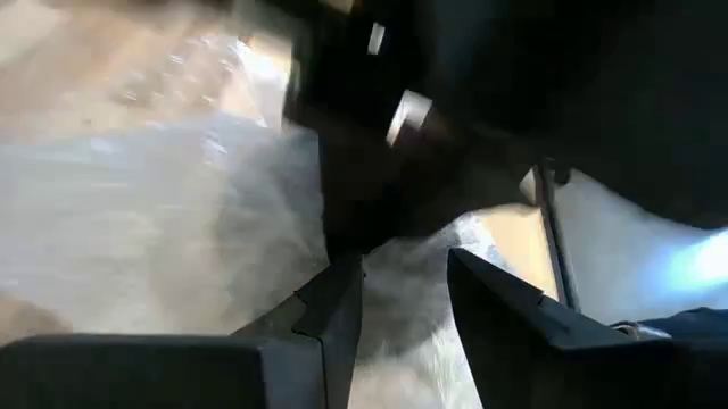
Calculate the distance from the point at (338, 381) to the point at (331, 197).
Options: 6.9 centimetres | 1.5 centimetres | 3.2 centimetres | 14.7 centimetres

6.9 centimetres

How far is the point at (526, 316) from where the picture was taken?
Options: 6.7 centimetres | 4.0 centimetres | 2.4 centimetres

6.7 centimetres

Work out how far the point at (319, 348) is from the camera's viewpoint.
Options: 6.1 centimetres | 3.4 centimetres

6.1 centimetres

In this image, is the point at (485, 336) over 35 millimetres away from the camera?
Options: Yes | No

Yes

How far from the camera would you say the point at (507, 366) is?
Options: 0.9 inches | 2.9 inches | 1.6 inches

2.9 inches

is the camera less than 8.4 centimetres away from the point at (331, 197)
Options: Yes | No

No

